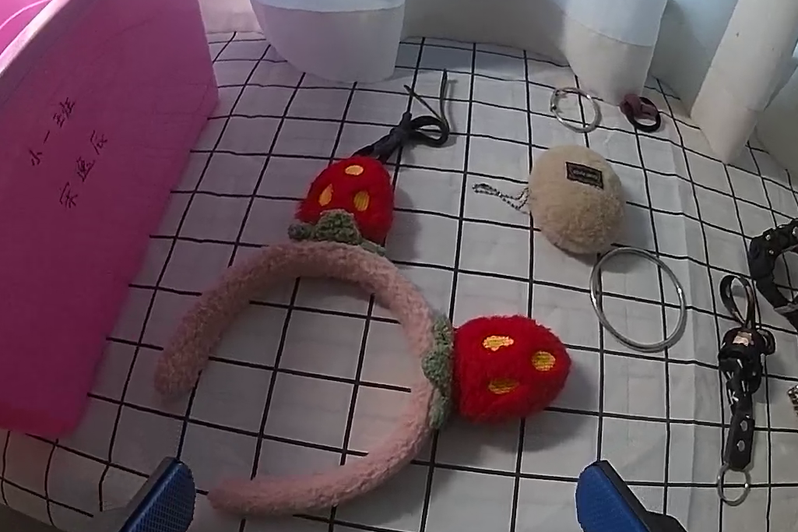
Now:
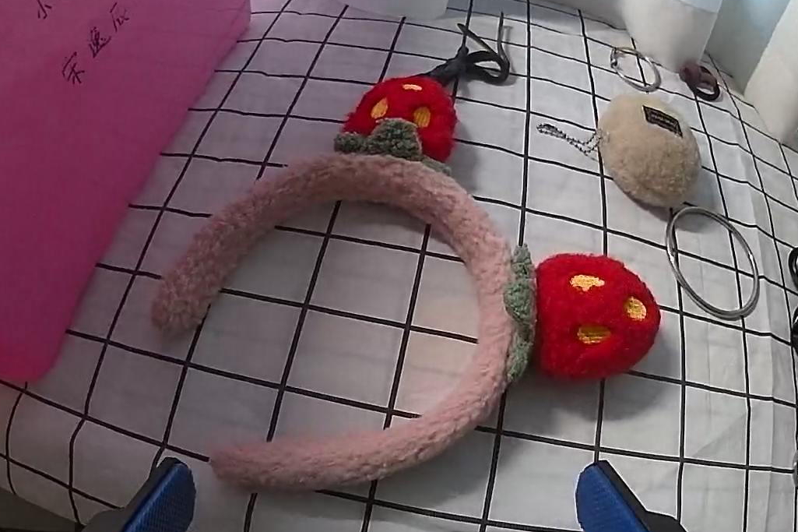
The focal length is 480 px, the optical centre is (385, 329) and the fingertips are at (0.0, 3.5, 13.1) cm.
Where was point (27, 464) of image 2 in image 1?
[64, 503]
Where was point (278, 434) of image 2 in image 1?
[259, 473]
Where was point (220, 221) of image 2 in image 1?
[201, 307]
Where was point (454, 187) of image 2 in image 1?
[387, 266]
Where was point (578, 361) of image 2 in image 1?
[491, 408]
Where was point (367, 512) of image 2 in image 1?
[329, 530]
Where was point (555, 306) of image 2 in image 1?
[468, 365]
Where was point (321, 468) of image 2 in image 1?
[289, 499]
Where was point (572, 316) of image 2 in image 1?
[483, 373]
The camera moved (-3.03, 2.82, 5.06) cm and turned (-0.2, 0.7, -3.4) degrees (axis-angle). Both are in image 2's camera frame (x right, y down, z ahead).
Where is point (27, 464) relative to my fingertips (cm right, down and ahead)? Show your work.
Match in image 1: (64, 503)
Lens distortion: too large to triangulate
Depth by eye ≈ 18.4 cm
Right of the camera ≈ -18.0 cm
Down from the camera ≈ 6.8 cm
From the fingertips = (right, down, depth) - fingertips = (-18.0, 6.8, 18.4) - (0.0, 3.5, 13.1) = (-18.0, 3.3, 5.3) cm
If I closed now, would that point be between the fingertips? no
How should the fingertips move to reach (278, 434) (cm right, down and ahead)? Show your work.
Match in image 1: (259, 473)
Lens distortion: too large to triangulate
Depth by eye ≈ 19.4 cm
Right of the camera ≈ -4.5 cm
Down from the camera ≈ 4.4 cm
From the fingertips = (right, down, depth) - fingertips = (-4.5, 4.4, 19.4) - (0.0, 3.5, 13.1) = (-4.5, 0.9, 6.3) cm
If I closed now, would that point be between the fingertips? no
